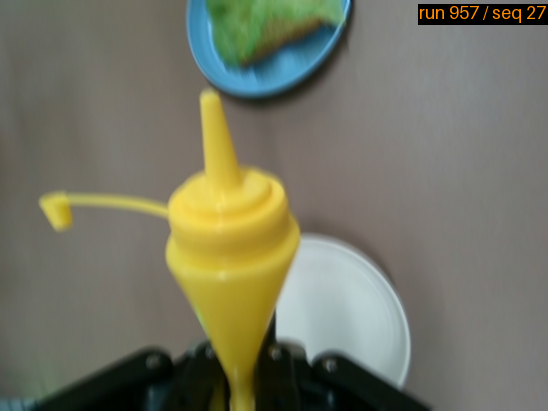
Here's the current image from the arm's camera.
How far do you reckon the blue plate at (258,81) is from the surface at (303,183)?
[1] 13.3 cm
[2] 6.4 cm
[1] 13.3 cm
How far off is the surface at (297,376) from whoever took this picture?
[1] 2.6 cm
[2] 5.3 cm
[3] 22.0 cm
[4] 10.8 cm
[4] 10.8 cm
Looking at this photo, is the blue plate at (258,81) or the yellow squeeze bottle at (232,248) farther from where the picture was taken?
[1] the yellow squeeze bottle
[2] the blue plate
[2] the blue plate
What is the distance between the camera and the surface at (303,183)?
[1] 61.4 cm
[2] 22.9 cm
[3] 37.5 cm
[3] 37.5 cm
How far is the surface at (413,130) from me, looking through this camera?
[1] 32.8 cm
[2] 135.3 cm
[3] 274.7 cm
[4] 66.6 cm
[1] 32.8 cm
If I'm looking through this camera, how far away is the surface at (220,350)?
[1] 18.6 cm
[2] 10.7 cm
[2] 10.7 cm
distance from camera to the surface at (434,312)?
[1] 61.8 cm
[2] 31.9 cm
[2] 31.9 cm
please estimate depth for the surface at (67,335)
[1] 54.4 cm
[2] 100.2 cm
[1] 54.4 cm
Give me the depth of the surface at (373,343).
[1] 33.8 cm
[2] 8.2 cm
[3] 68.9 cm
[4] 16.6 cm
[1] 33.8 cm
